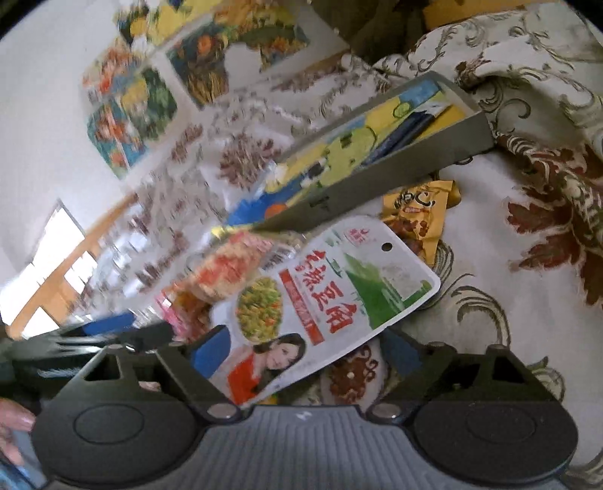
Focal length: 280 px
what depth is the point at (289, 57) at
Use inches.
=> approximately 35.1 in
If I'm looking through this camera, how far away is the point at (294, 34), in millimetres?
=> approximately 833 mm
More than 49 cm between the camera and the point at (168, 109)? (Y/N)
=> Y
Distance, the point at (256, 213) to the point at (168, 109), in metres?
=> approximately 0.955 m
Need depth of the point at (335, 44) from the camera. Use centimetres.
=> approximately 85.7 cm
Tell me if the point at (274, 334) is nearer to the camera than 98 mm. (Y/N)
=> N
